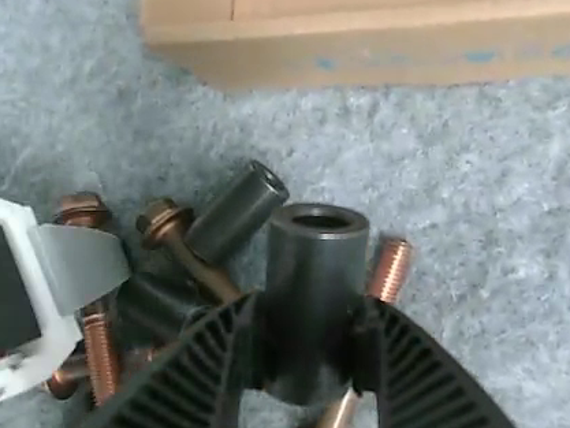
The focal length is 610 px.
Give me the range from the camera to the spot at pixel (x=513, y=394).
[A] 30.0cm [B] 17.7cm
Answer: [B] 17.7cm
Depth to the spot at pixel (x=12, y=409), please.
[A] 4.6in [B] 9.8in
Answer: [B] 9.8in
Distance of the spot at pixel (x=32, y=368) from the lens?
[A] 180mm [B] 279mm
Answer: [A] 180mm
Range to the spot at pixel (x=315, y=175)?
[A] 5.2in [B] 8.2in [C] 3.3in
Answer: [B] 8.2in
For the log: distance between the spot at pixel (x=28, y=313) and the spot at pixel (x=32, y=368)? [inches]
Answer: 0.6in.
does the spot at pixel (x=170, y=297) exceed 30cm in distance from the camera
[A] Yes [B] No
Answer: [B] No
